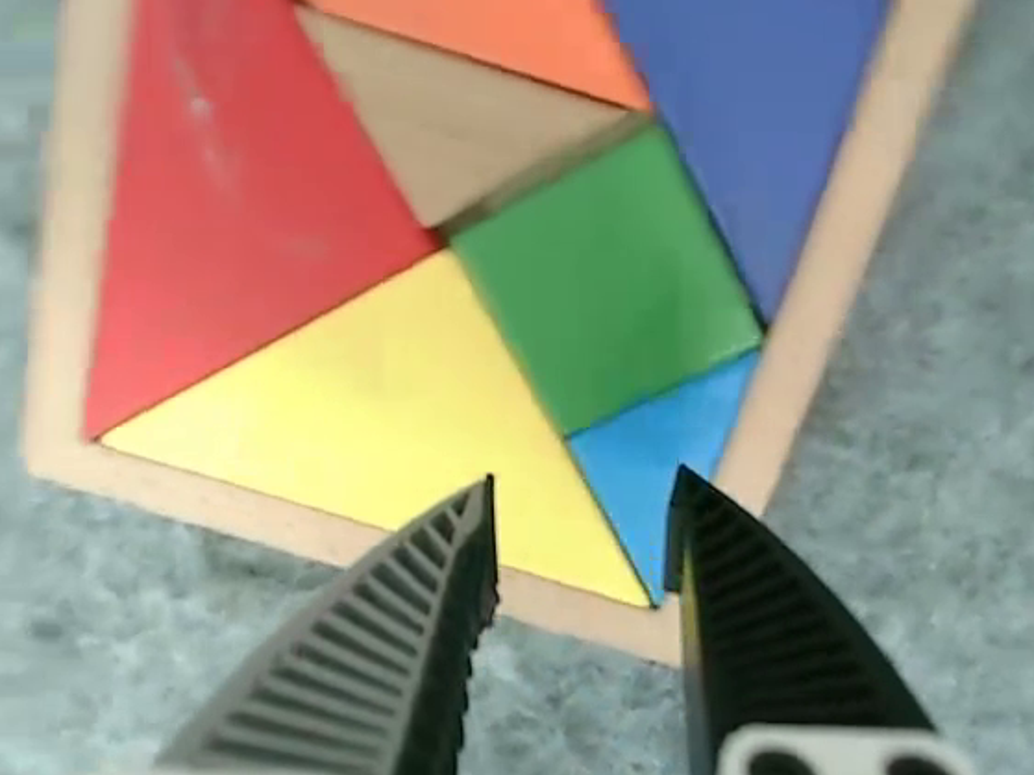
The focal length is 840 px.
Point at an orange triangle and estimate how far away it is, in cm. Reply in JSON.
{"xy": [480, 10], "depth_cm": 11.3}
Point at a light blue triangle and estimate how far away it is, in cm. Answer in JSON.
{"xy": [657, 463], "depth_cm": 13.5}
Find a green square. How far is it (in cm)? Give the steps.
Location: (609, 278)
Endpoints: (508, 343), (715, 231)
Apparent size = √((715 − 508)² + (343 − 231)²) = 235 px
Physical size ≈ 3.5 cm
Depth = focal length × physical size ÷ apparent size = 840 × 3.5 ÷ 235 = 12.5 cm
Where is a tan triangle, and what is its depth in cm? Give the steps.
Location: (452, 128)
Endpoints: (422, 223), (473, 62)
Apparent size = √((473 − 422)² + (223 − 62)²) = 169 px
Physical size ≈ 2.3 cm
Depth = focal length × physical size ÷ apparent size = 840 × 2.3 ÷ 169 = 11.4 cm
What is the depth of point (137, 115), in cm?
12.3
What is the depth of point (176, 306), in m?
0.131
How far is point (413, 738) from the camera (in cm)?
8.2
